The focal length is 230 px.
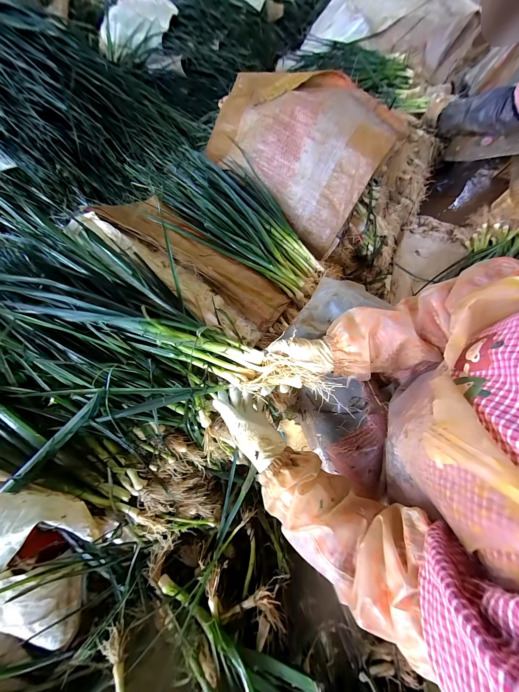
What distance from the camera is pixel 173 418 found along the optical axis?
43.1cm

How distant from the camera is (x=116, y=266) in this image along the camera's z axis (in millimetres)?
440

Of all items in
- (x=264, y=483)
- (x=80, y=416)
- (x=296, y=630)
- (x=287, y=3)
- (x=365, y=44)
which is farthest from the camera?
(x=287, y=3)

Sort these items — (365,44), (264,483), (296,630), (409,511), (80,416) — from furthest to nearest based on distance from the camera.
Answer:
1. (365,44)
2. (296,630)
3. (80,416)
4. (264,483)
5. (409,511)

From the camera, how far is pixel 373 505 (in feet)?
0.93

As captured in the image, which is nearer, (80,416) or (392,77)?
(80,416)

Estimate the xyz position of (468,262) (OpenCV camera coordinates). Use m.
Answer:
(0.814, -0.325, 0.876)

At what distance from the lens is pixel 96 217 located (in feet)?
1.83

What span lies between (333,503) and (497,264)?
0.36 metres

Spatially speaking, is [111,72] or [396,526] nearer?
[396,526]

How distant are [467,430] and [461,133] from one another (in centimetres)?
135.7

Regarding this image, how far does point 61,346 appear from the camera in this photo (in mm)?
395

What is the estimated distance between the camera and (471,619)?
0.14 meters

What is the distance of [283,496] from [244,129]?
3.366 ft

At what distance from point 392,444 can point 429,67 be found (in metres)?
1.99

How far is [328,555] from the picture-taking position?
25.0cm

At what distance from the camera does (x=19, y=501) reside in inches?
12.11

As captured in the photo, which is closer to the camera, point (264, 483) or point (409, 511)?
point (409, 511)

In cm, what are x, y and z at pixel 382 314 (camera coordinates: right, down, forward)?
(17.6, -4.5, 32.2)

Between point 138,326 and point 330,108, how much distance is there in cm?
80.4

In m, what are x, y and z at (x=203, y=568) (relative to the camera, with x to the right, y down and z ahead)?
(-0.120, 0.474, 0.479)

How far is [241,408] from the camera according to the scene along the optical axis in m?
0.41

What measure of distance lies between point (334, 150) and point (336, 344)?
0.66 m
